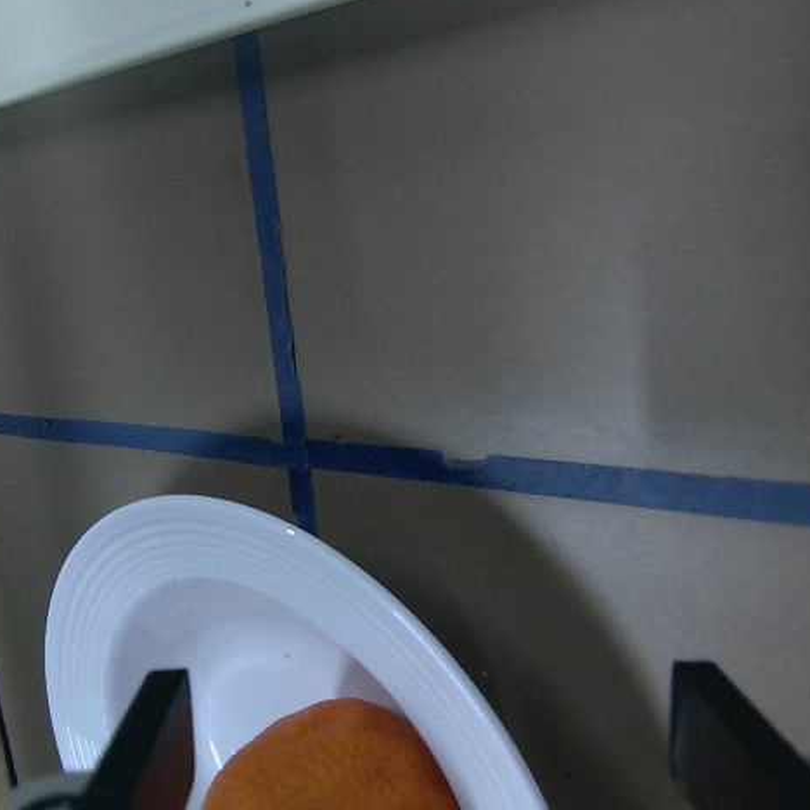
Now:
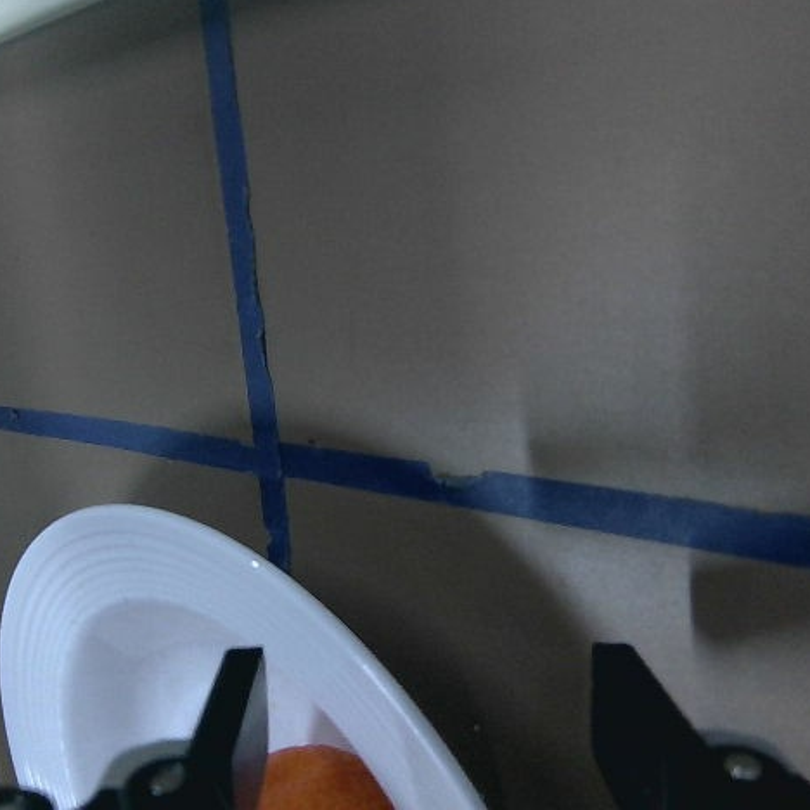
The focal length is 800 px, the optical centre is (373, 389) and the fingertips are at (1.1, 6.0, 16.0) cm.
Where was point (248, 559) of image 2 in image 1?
[291, 533]
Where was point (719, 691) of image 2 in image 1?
[684, 626]
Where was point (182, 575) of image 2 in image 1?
[230, 554]
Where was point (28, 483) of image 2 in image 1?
[59, 489]
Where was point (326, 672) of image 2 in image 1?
[361, 623]
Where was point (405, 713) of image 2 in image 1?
[437, 655]
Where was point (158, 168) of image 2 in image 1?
[193, 204]
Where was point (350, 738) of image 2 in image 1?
[383, 680]
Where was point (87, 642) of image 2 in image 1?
[131, 625]
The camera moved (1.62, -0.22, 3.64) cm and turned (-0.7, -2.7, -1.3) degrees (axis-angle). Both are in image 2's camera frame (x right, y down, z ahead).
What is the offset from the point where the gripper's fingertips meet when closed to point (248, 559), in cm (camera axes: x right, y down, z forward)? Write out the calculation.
Match in image 1: (291, 533)
Lens distortion: small
Without the rotation = (291, 533) rotated by (0.7, 2.7, 1.3) degrees = (326, 521)
Shift in x = 326 − 248 = 78 px
Pixels from centre = 326 − 373 = -47 px
Depth = (focal length × move right − pixels from centre × move ahead) ÷ shift = (800 × 1.62 − (-47) × 3.64) ÷ 78 = (1296 − (-171.08)) ÷ 78 = 1467.08 ÷ 78 = 18.8 cm
Right of the camera = (x − centre x) × depth ÷ focal length = (248 − 373) × 18.8 ÷ 800 = -2.9 cm
Down from the camera = (y − centre y) × depth ÷ focal length = (559 − 389) × 18.8 ÷ 800 = 4.0 cm
Offset = (right, down, depth) − fingertips = (-2.9, 4.0, 18.8) − (1.1, 6.0, 16.0) = (-4.0, -2.0, 2.8) cm
Would the fingertips close on that exact spot? no
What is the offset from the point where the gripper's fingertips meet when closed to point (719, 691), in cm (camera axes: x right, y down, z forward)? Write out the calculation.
Match in image 1: (684, 626)
Lens distortion: small
Without the rotation = (684, 626) rotated by (0.7, 2.7, 1.3) degrees = (722, 627)
Shift in y = 627 − 691 = -64 px
Pixels from centre = 627 − 389 = 238 px
Depth = (focal length × move down − pixels from centre × move ahead) ÷ shift = (800 × (-0.22) − 238 × 3.64) ÷ (-64) = (-176 − 866.32) ÷ (-64) = -1042.32 ÷ (-64) = 16.3 cm
Right of the camera = (x − centre x) × depth ÷ focal length = (719 − 373) × 16.3 ÷ 800 = 7.0 cm
Down from the camera = (y − centre y) × depth ÷ focal length = (691 − 389) × 16.3 ÷ 800 = 6.2 cm
Offset = (right, down, depth) − fingertips = (7.0, 6.2, 16.3) − (1.1, 6.0, 16.0) = (5.9, 0.2, 0.3) cm
Would the fingertips close on that exact spot? no
